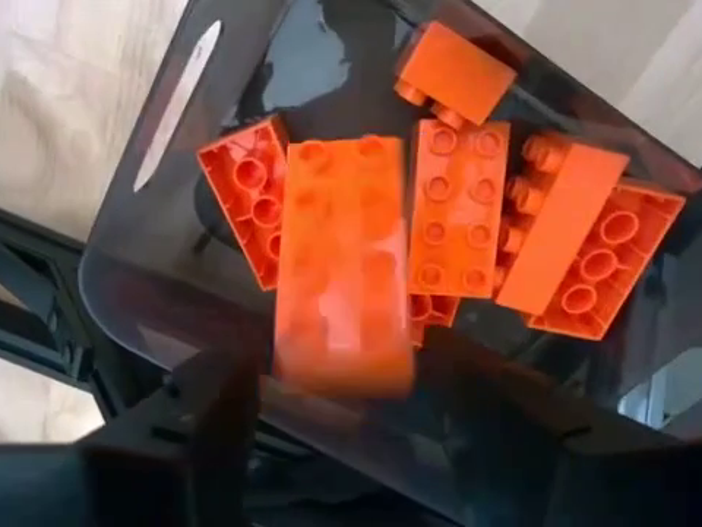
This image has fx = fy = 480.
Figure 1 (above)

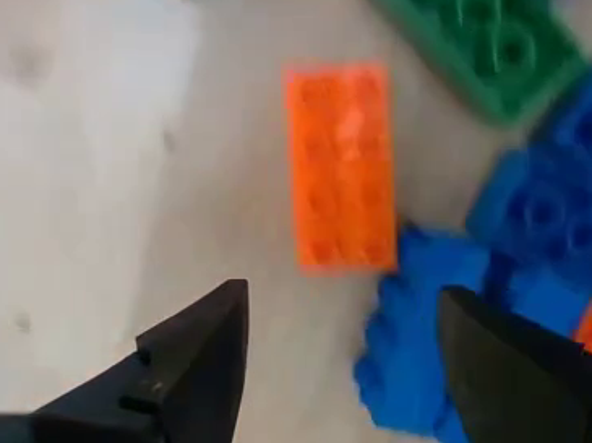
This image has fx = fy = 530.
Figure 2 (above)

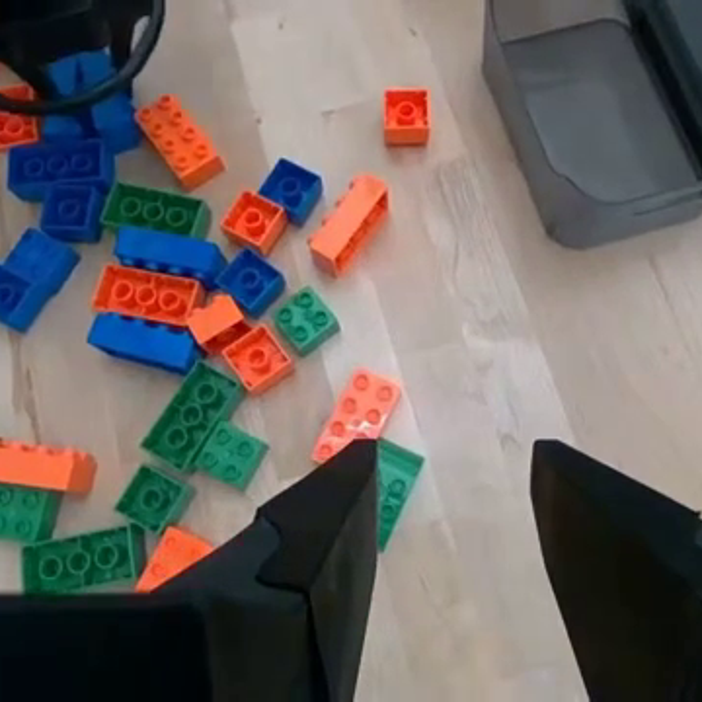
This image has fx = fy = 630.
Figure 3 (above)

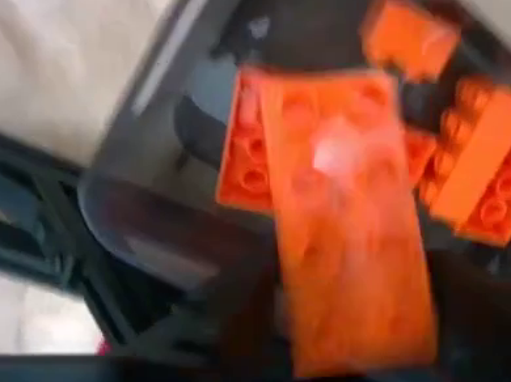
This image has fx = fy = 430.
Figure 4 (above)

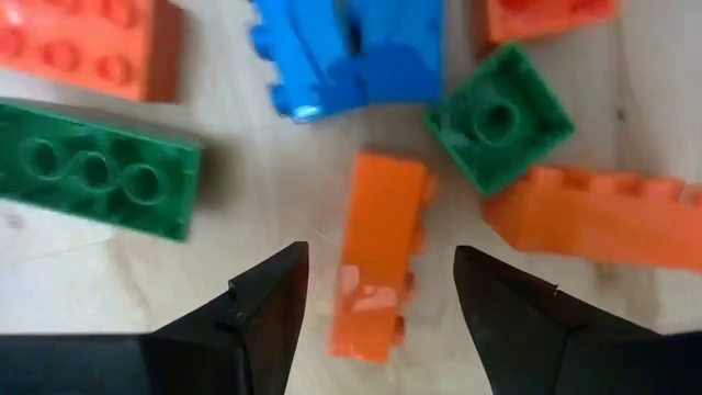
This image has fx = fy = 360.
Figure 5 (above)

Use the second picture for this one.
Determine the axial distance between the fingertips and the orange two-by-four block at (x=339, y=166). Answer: 61 mm
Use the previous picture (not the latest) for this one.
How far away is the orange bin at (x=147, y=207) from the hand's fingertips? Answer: 85 mm
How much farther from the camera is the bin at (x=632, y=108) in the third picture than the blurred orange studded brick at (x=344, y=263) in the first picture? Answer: 366 mm
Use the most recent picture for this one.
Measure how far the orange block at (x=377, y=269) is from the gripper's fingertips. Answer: 8 mm
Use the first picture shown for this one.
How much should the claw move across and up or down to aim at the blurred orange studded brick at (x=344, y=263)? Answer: right by 1 mm, then up by 20 mm
